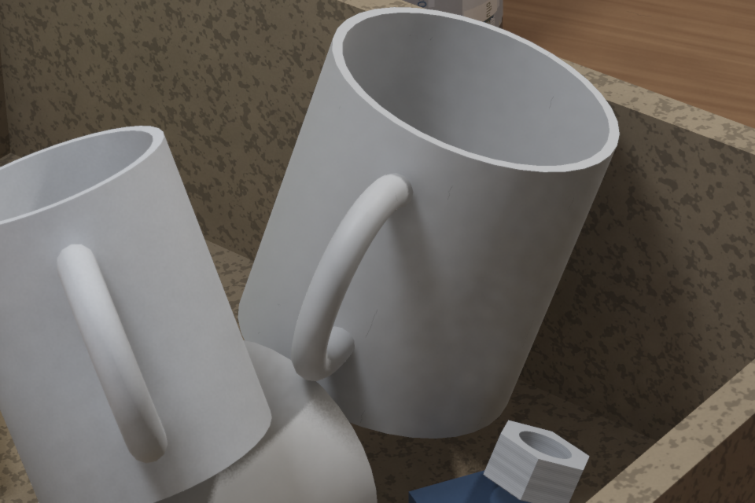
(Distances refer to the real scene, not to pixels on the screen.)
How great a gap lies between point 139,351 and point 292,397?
0.282 ft

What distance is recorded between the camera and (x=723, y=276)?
81.3cm

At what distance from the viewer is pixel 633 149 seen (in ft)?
2.670

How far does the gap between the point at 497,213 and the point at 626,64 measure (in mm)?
336

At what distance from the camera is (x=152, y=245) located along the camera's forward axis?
686mm

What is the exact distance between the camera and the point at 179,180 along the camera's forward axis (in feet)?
2.310

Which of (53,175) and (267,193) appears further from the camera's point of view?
(267,193)

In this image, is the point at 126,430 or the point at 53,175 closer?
the point at 126,430

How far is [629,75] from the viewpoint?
42.02 inches

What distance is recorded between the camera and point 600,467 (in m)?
0.852

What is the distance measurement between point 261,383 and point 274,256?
45 millimetres

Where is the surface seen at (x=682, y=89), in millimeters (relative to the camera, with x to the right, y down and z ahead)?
(119, -63, 1057)

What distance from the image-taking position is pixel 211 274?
708 millimetres

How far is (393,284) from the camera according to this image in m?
0.763

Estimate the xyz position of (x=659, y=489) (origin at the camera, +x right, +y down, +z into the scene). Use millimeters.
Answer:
(68, 58, 654)

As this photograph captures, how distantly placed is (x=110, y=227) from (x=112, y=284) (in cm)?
1.4

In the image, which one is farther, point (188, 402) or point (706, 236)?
point (706, 236)
